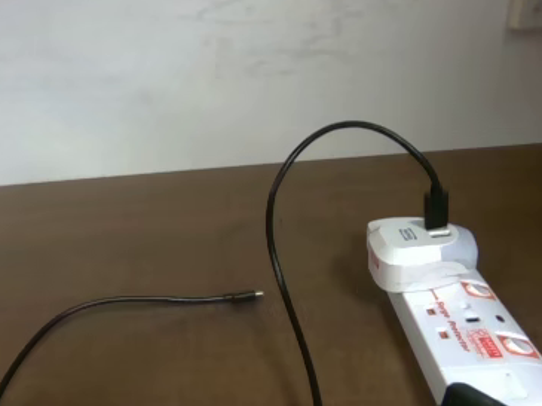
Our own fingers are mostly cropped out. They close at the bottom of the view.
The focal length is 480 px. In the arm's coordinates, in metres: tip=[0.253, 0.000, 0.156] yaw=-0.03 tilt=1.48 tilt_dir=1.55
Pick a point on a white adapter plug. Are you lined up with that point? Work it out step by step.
White adapter plug: at (409, 250)
Going straight down, the gripper lands: below the image
Error right in the image ≈ 0.122 m
Error up in the image ≈ 0.211 m
Image right, in the arm's axes = (cos(yaw), sin(yaw)) = (cos(-0.03), sin(-0.03)) = (1.000, -0.030)
Image up, in the arm's axes = (-sin(yaw), cos(yaw)) = (0.030, 1.000)
Move = error right * image right + error up * image up = 0.122 * (1.000, -0.030) + 0.211 * (0.030, 1.000) = (0.128, 0.207) m
Target = tip + move = (0.253, 0.000) + (0.128, 0.207) = (0.381, 0.207) m
Distance to move = sqrt(0.128^2 + 0.207^2) = 0.243 m
Lined up (within 0.02 m)? 0.243 >= 0.02, so no
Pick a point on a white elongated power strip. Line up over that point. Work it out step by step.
White elongated power strip: at (483, 350)
Going straight down, the gripper lands: below the image
Error right in the image ≈ 0.147 m
Error up in the image ≈ 0.146 m
Image right, in the arm's axes = (cos(yaw), sin(yaw)) = (cos(-0.03), sin(-0.03)) = (1.000, -0.030)
Image up, in the arm's axes = (-sin(yaw), cos(yaw)) = (0.030, 1.000)
Move = error right * image right + error up * image up = 0.147 * (1.000, -0.030) + 0.146 * (0.030, 1.000) = (0.151, 0.142) m
Target = tip + move = (0.253, 0.000) + (0.151, 0.142) = (0.404, 0.142) m
Distance to move = sqrt(0.151^2 + 0.142^2) = 0.207 m
Lined up already (within 0.02 m)? 0.207 >= 0.02, so no
